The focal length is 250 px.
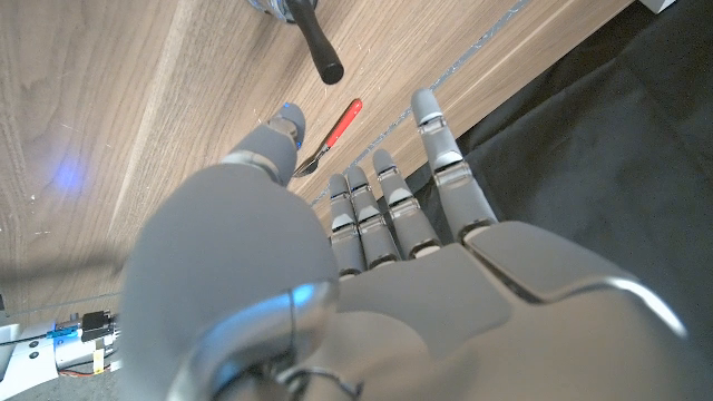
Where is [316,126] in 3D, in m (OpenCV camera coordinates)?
(-0.053, -0.115, 0.387)

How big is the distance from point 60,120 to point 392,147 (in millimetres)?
485

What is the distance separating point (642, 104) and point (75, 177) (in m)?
0.87

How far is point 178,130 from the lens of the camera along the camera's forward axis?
0.29 metres

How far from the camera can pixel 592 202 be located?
48.7 centimetres

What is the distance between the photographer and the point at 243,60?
0.26 meters

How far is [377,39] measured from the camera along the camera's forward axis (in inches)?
11.85

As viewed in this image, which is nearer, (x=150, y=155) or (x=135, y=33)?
(x=135, y=33)

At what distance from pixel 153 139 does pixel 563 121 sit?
2.349 feet

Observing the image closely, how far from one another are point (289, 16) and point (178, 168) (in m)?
0.26

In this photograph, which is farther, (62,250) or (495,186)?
(495,186)

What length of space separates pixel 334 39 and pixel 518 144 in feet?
1.64

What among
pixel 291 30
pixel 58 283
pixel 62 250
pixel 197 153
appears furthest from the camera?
pixel 58 283

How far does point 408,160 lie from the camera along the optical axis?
2.108 feet

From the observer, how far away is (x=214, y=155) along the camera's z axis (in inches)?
13.82

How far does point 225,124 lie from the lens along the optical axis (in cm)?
31.3

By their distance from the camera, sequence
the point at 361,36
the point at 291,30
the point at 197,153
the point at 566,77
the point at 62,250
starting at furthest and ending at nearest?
the point at 566,77 > the point at 62,250 > the point at 197,153 > the point at 361,36 > the point at 291,30

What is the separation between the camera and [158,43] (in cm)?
21.5

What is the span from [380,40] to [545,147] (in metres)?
0.45

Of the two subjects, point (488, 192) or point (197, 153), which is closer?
point (197, 153)

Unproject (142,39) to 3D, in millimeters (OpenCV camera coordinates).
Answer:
(-175, -129, 207)

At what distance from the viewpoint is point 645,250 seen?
448 millimetres

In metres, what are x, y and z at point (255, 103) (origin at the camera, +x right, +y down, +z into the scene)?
(-0.118, -0.118, 0.306)
